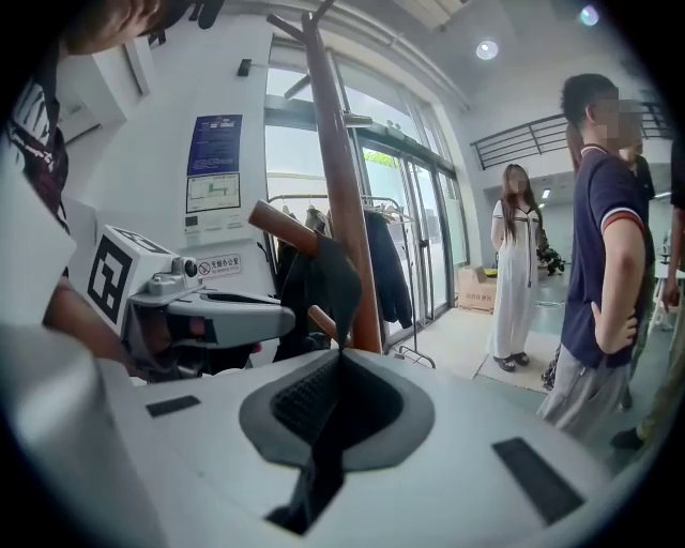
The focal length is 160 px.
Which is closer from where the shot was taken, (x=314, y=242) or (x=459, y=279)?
(x=314, y=242)

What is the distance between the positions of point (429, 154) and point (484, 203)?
191.2cm

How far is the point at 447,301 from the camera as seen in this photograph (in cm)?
242.7

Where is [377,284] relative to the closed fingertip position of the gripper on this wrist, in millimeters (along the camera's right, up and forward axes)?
(194, -16, 758)

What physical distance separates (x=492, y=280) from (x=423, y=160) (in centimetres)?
216.5

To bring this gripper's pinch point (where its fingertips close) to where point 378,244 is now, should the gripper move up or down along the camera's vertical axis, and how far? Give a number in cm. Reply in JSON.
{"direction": "up", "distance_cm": 19.7}

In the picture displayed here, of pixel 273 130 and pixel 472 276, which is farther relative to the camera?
pixel 472 276

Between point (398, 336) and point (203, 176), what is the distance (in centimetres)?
222.9

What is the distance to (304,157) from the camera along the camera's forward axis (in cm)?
126.4

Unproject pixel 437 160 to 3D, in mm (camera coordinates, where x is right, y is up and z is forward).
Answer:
(1647, 1947, 2260)

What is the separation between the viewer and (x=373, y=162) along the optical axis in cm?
163.7

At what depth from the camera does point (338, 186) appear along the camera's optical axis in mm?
144

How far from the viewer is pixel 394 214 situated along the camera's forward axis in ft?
3.22

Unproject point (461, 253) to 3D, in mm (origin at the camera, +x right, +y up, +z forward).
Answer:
(2333, 359, 2750)

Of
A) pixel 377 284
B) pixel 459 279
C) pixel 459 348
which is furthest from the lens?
pixel 459 279

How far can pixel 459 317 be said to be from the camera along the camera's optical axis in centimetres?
205.8

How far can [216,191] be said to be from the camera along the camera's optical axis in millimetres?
676

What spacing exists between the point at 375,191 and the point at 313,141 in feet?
2.67

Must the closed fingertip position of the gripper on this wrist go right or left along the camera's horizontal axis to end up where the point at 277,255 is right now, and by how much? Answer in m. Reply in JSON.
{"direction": "left", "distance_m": 0.334}

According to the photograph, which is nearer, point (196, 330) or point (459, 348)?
point (196, 330)

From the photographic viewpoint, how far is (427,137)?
2.28m

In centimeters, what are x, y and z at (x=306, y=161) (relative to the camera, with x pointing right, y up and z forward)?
(-32.6, 99.6, 127.7)

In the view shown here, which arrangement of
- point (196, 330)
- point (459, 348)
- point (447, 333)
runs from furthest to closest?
point (447, 333), point (459, 348), point (196, 330)

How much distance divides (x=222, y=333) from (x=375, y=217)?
89.3cm

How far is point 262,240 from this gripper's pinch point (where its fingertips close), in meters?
0.85

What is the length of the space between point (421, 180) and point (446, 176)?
1.11 m

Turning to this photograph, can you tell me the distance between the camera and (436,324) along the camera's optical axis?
6.720 feet
